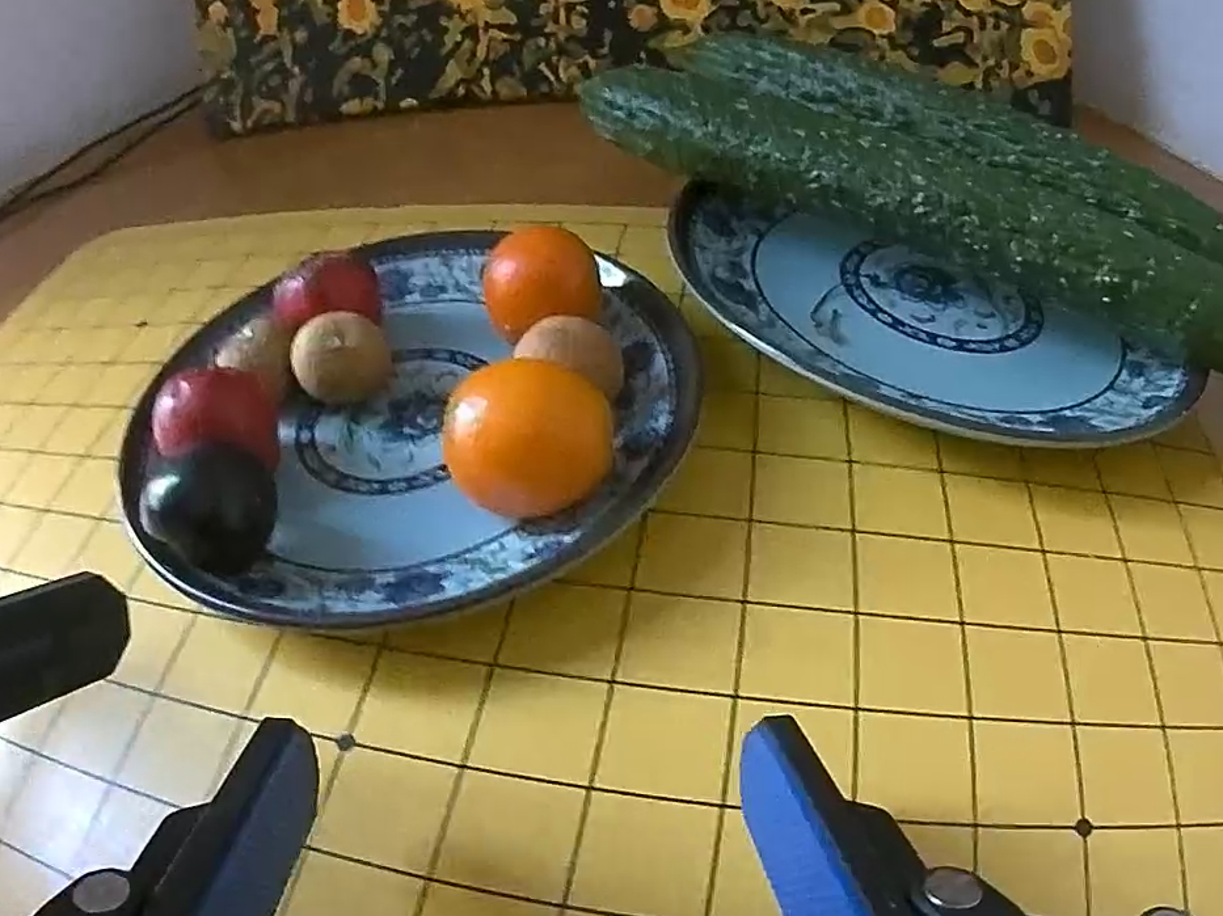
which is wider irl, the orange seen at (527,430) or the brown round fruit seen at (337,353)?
orange
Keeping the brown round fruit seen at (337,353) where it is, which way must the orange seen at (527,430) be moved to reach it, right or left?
left
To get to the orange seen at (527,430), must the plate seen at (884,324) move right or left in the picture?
left
